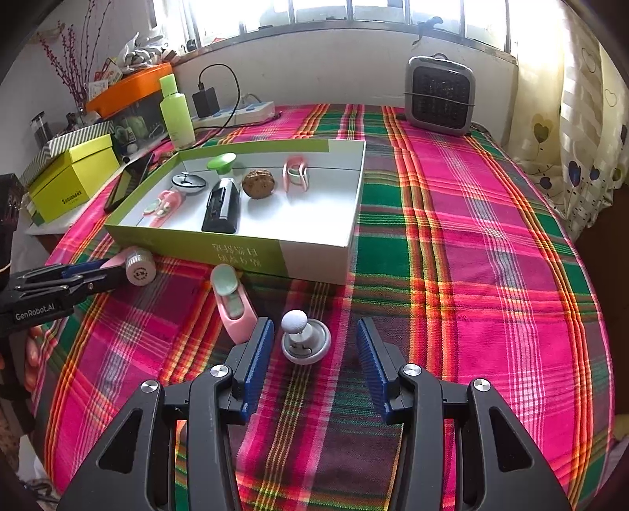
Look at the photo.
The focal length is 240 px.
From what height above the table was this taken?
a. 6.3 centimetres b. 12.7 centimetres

b

